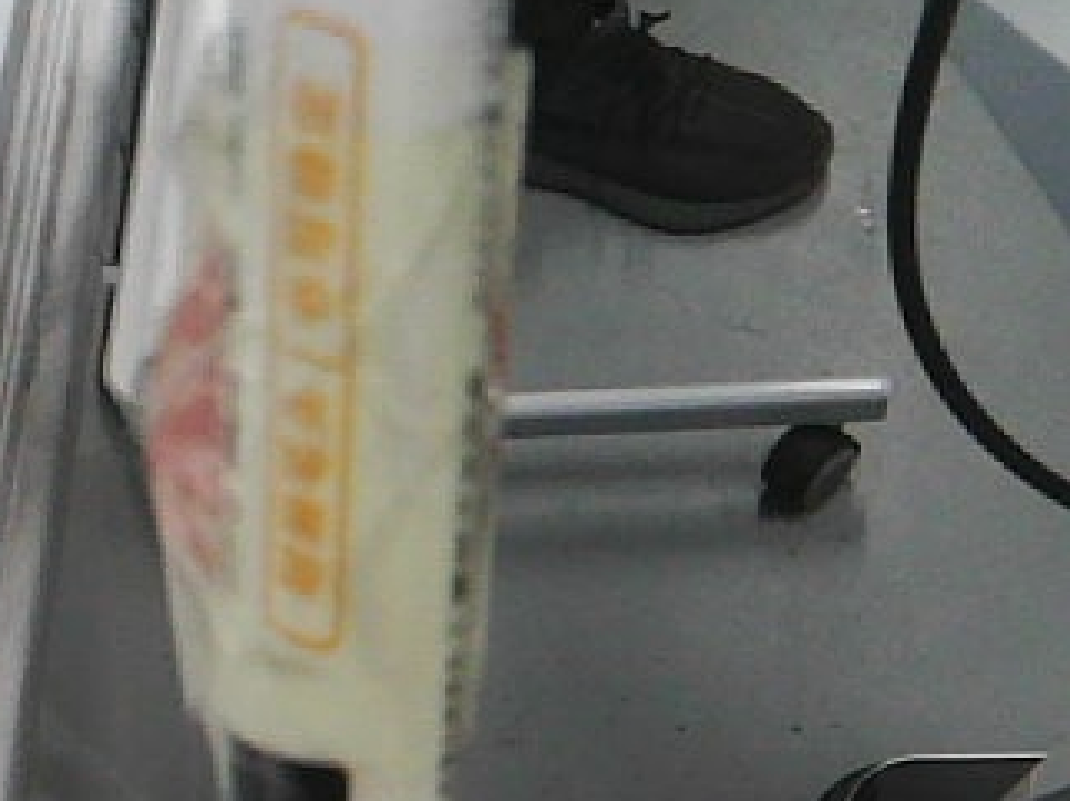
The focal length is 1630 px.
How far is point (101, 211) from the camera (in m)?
0.268
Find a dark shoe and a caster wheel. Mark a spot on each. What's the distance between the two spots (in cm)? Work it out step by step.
Dark shoe: at (662, 94), depth ≈ 120.8 cm
Caster wheel: at (795, 473), depth ≈ 110.6 cm
Gap in the image plane ≈ 29.5 cm
Depth gap = 120.8 - 110.6 = 10.2 cm
Straight-line distance = sqrt(gap in the image plane^2 + depth gap^2) = sqrt(29.5^2 + 10.2^2) = 31.2 cm
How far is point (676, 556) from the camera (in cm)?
111.3
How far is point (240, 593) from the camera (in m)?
0.090
